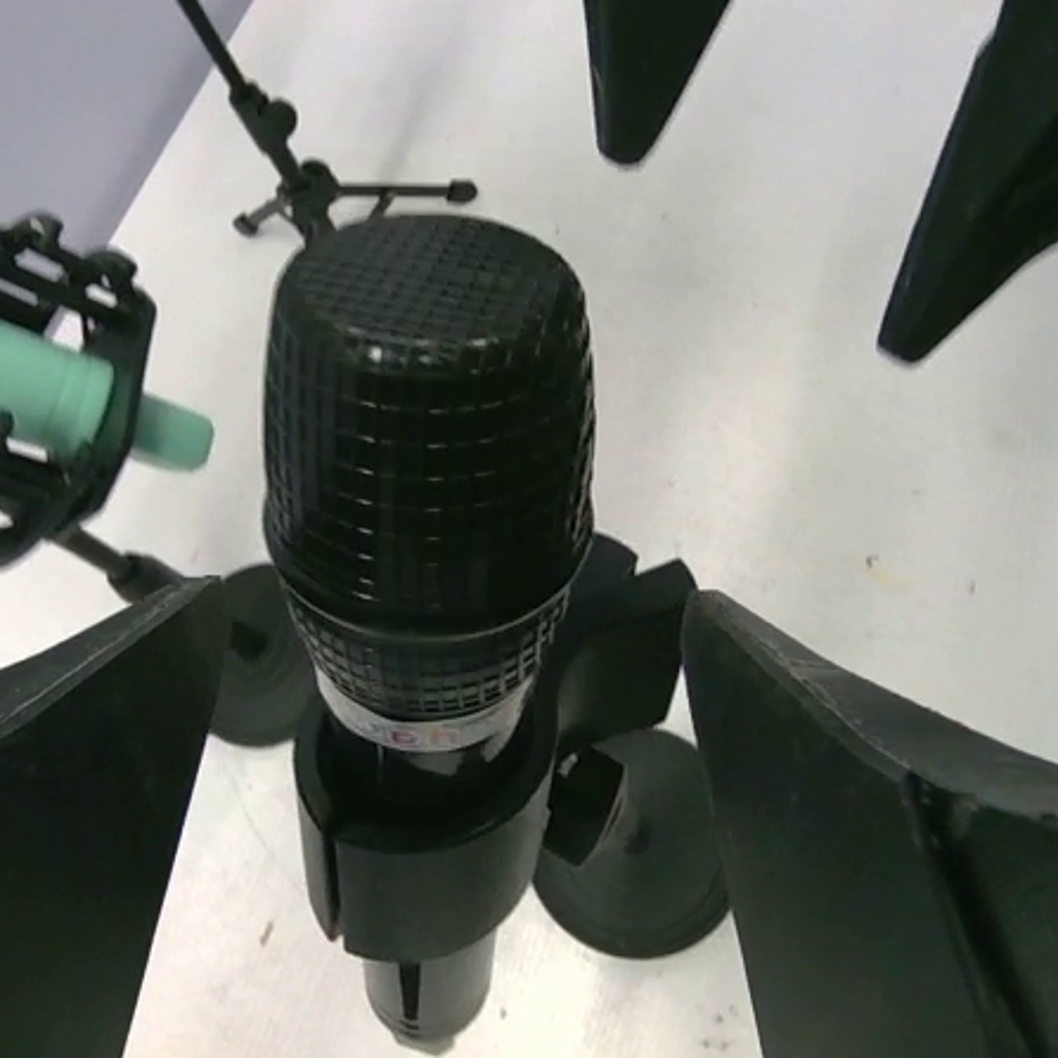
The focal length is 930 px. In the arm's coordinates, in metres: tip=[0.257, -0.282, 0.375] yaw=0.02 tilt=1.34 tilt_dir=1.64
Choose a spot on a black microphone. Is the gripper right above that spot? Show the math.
Black microphone: pixel (429, 408)
Where the gripper would land: (449, 607)
Error right in the image ≈ 0.011 m (measured parallel to the ground, though from here the point appears left of the landing spot)
Error up in the image ≈ 0.006 m
Image right, in the arm's axes = (cos(yaw), sin(yaw)) = (cos(0.02), sin(0.02)) = (1.000, 0.020)
Image up, in the arm's axes = (-sin(yaw), cos(yaw)) = (-0.020, 1.000)
Move = error right × image right + error up × image up = 0.011 × (1.000, 0.020) + 0.006 × (-0.020, 1.000) = (0.011, 0.006) m
Target = tip + move = (0.257, -0.282) + (0.011, 0.006) = (0.268, -0.276) m
Distance to move = √(0.011² + 0.006²) = 0.013 m
Lined up (within 0.02 m)? 0.013 < 0.02, so yes
